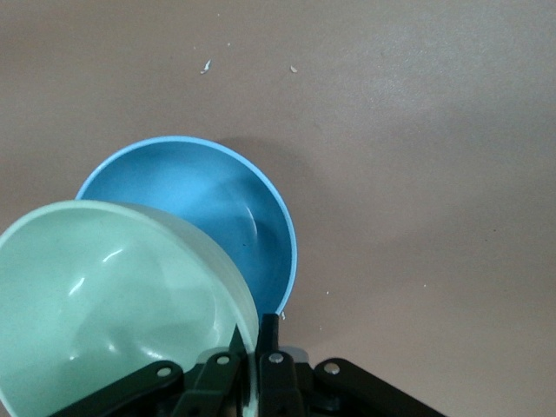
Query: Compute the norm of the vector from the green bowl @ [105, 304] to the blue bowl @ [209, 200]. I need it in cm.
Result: ~8.8 cm.
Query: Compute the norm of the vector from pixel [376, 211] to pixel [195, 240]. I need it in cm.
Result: ~14.6 cm.
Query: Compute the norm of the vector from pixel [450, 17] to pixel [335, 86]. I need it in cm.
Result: ~8.6 cm.
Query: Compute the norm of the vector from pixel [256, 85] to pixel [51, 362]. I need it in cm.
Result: ~19.5 cm.
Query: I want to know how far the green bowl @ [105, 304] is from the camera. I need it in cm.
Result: ~17.8 cm.
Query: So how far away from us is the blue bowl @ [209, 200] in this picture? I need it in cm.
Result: ~22.8 cm.
